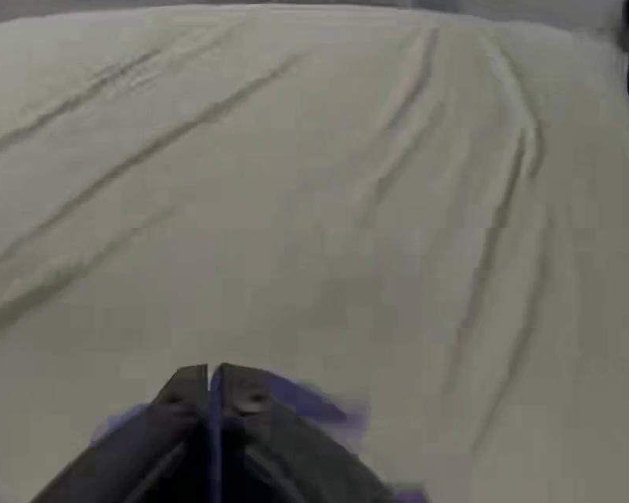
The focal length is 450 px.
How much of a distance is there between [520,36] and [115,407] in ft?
3.62

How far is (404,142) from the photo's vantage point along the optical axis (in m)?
0.60

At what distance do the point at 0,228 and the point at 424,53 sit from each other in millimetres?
796

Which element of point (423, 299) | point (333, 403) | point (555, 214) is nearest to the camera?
point (333, 403)

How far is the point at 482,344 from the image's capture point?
1.325ft

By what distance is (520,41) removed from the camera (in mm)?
909

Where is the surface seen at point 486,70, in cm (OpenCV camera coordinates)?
(34.9, -33.3, 78.6)

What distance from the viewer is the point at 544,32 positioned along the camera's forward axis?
0.98 meters

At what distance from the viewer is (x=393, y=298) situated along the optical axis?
0.43 meters

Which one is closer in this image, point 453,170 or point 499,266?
point 499,266

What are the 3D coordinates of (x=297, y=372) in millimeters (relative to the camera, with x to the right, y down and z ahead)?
(-12, 104, 377)

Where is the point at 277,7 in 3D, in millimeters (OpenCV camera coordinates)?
(-73, -595, 979)

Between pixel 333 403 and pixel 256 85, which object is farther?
pixel 256 85

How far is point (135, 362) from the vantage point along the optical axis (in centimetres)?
36.5

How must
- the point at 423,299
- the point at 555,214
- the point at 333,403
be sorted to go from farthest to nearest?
the point at 555,214, the point at 423,299, the point at 333,403

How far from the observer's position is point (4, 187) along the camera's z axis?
19.33 inches

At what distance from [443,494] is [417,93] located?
59.0 cm

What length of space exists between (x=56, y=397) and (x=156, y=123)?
42.3 centimetres

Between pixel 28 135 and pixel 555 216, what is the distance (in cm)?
76.2

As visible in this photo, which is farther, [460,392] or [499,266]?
[499,266]

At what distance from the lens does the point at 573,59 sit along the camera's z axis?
87.3 cm

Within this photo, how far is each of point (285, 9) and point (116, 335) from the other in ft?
2.94

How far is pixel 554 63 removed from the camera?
0.84 m
